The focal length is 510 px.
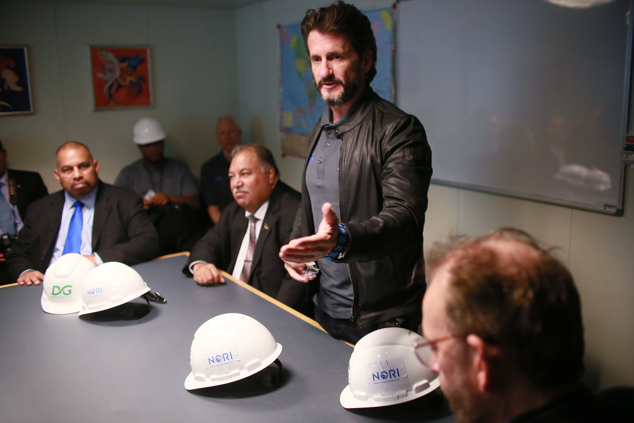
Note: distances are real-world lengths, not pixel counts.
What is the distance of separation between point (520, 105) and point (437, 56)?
2.27 ft

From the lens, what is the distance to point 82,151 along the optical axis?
2923mm

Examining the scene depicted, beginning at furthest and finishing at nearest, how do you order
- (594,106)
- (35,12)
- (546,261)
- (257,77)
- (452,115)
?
1. (257,77)
2. (35,12)
3. (452,115)
4. (594,106)
5. (546,261)

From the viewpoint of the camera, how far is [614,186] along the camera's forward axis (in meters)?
2.30

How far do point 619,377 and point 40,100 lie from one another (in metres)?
4.75

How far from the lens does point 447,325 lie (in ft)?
2.73

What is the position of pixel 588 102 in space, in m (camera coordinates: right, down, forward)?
(1.26, -0.51, 2.36)

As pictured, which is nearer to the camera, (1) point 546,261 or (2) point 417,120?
(1) point 546,261

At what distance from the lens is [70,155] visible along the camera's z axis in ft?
9.50

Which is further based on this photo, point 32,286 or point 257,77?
point 257,77

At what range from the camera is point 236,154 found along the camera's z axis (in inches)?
107

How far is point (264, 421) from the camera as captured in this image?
1.33 metres

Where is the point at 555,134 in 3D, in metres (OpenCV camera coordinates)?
(1.18, -0.38, 2.52)

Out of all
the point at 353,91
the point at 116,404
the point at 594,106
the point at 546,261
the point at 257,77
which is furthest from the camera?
the point at 257,77

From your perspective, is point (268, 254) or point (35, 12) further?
point (35, 12)

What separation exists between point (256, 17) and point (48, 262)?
3188 mm

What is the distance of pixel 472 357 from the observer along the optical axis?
2.64 feet

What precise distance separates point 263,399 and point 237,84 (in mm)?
4585

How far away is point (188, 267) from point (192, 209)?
2.31 metres

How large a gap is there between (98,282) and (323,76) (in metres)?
1.18

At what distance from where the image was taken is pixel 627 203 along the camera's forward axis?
2.27 m

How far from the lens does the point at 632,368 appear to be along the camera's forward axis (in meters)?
2.36

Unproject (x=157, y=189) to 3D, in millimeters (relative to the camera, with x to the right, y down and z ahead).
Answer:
(-1501, -206, 4811)
